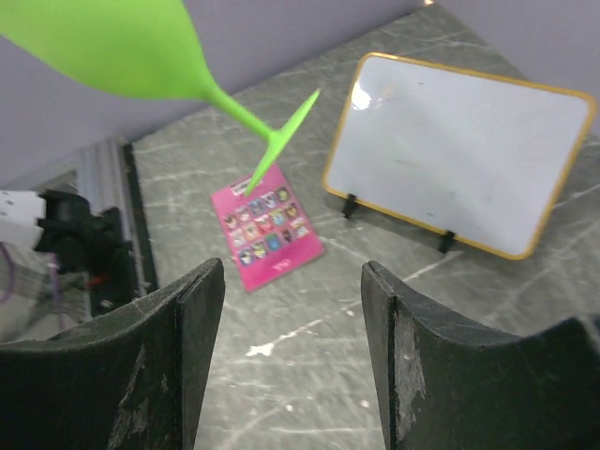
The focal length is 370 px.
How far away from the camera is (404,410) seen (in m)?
0.08

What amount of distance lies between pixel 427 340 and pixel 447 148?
467mm

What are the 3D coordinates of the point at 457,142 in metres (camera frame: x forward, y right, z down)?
(0.484, 0.198, -0.105)

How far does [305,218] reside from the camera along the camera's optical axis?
57.6 centimetres

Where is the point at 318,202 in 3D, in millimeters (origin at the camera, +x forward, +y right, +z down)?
(594, 18, -33)

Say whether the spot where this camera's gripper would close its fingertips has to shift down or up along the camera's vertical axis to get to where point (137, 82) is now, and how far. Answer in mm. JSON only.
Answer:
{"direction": "up", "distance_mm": 91}

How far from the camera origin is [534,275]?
471mm

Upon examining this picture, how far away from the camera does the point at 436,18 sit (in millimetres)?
743

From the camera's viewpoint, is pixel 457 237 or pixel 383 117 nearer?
pixel 457 237

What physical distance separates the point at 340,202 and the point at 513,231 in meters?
0.24

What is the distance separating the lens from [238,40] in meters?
0.71

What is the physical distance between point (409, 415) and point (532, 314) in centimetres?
45.6

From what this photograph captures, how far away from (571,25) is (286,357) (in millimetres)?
605

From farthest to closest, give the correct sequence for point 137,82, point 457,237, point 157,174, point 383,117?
point 157,174
point 383,117
point 457,237
point 137,82

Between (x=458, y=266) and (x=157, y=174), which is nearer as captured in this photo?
(x=458, y=266)

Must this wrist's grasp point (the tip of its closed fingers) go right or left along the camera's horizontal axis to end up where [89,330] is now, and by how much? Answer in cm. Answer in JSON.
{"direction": "left", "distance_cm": 4.4}

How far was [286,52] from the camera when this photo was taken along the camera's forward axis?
769 millimetres

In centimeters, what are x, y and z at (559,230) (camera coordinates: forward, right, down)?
(49.2, 34.0, 1.1)

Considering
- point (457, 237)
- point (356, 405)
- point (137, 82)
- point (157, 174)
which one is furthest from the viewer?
point (157, 174)

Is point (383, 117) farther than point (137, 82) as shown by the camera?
Yes

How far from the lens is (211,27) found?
0.67m

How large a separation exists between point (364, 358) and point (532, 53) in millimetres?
553

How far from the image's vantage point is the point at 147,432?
7.8 cm

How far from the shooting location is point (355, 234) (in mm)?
553

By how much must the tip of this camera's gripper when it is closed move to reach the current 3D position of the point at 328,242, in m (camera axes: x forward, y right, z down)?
(0.407, 0.036, 0.013)

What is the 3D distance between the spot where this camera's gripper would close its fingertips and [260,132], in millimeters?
98

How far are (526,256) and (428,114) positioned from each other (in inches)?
8.71
